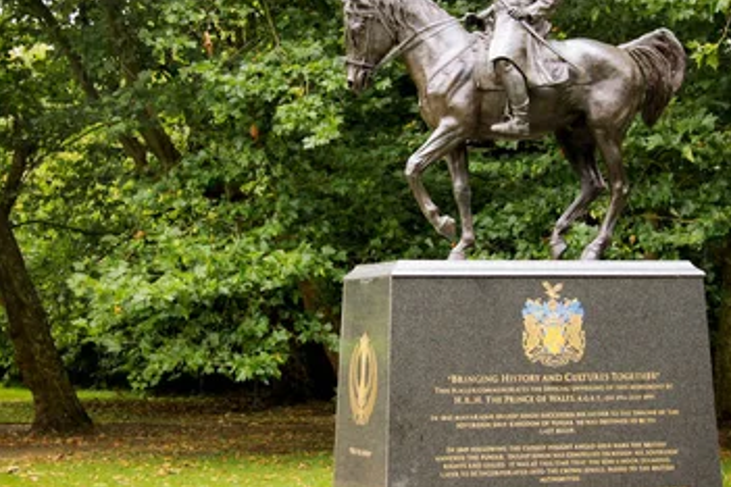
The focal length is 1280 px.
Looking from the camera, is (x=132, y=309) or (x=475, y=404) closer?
(x=475, y=404)

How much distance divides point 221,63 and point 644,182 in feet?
18.6

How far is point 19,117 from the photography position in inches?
878

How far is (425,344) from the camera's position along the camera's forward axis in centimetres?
889

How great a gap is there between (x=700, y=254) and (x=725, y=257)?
279 cm

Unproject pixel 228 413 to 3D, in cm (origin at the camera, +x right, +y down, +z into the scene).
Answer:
(-302, 374, 2849)

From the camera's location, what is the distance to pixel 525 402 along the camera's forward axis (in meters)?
9.01

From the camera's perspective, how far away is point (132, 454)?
19566 millimetres

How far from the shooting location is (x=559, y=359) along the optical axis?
360 inches

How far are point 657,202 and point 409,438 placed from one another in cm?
773

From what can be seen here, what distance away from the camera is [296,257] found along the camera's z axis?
1606 centimetres

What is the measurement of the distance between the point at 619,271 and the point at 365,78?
2511 mm

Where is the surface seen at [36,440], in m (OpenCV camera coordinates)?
(-5.42, 3.24, 21.50)

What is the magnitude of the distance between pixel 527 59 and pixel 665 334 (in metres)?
2.33

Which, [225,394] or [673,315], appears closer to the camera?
[673,315]

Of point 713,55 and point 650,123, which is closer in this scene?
point 650,123

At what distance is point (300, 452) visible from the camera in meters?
19.7

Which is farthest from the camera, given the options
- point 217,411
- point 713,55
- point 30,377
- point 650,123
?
point 217,411

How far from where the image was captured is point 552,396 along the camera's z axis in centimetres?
907

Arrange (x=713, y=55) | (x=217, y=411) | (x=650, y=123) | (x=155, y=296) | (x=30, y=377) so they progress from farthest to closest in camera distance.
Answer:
(x=217, y=411), (x=30, y=377), (x=155, y=296), (x=713, y=55), (x=650, y=123)

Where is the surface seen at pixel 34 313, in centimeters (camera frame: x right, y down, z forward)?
(-558, 117, 2194)

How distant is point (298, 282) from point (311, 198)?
60.8 inches

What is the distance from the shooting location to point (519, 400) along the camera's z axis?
29.5ft
